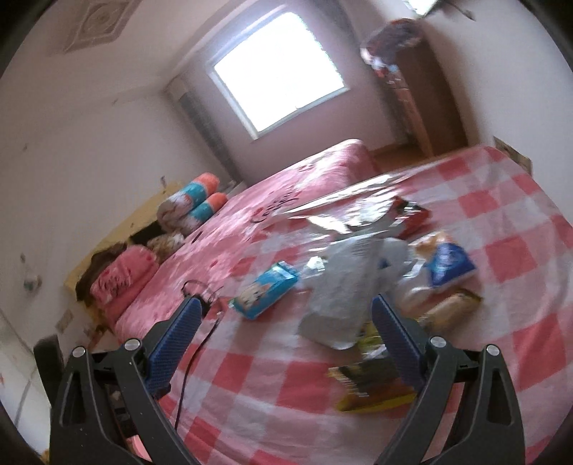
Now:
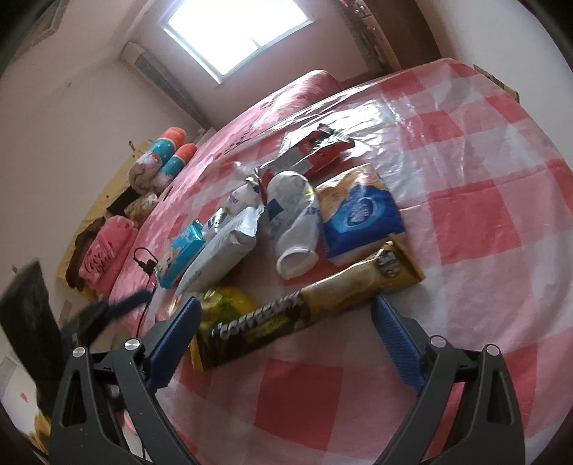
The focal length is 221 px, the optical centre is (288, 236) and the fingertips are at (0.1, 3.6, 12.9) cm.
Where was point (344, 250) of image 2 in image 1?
[444, 282]
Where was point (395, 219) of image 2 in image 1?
[469, 261]
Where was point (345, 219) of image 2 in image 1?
[442, 263]
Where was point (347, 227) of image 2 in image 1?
[444, 268]
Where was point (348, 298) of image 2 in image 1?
[451, 315]
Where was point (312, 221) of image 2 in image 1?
[423, 268]
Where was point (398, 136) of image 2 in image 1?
[459, 208]
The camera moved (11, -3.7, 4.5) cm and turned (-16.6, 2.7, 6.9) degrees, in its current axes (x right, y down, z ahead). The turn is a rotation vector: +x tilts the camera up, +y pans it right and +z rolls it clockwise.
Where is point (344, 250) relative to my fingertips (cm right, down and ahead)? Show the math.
Same point in image 1: (444, 282)
Lens distortion: too large to triangulate
Depth by eye ≈ 13.7 cm
Right of the camera = (x − centre x) × depth ÷ focal length = (344 − 288) × 13.7 ÷ 221 = 3.5 cm
Down from the camera = (y − centre y) × depth ÷ focal length = (250 − 236) × 13.7 ÷ 221 = 0.9 cm
Offset = (right, down, depth) − fingertips = (3.5, 0.9, 13.7) − (0.1, 3.6, 12.9) = (3.4, -2.7, 0.8) cm
Between the fingers? no
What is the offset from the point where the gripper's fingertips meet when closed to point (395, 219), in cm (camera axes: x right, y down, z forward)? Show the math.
Same point in image 1: (469, 261)
Lens distortion: too large to triangulate
Depth by eye ≈ 12.9 cm
Right of the camera ≈ 6.8 cm
Down from the camera ≈ -1.1 cm
Offset = (right, down, depth) − fingertips = (6.8, -1.1, 12.9) − (0.1, 3.6, 12.9) = (6.7, -4.7, 0.0) cm
Between the fingers? no
